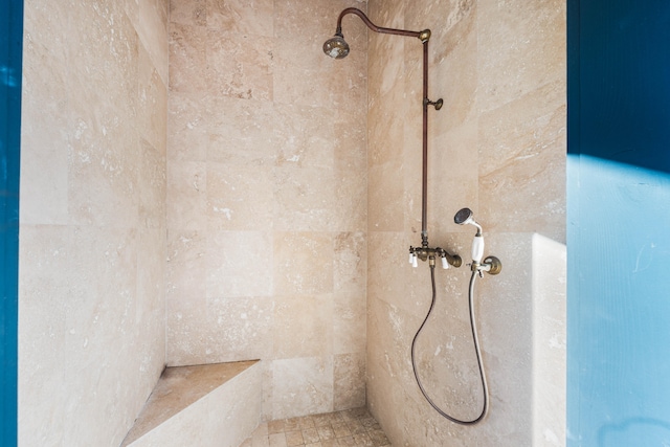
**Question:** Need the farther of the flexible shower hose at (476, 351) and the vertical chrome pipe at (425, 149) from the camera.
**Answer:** the vertical chrome pipe

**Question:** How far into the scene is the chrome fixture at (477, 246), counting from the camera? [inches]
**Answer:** roughly 55.2 inches

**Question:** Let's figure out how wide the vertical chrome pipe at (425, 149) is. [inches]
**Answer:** roughly 0.8 inches

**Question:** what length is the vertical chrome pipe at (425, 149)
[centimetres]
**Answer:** roughly 99.7 centimetres

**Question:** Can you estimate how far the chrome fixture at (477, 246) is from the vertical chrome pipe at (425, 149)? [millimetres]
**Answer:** roughly 616 millimetres

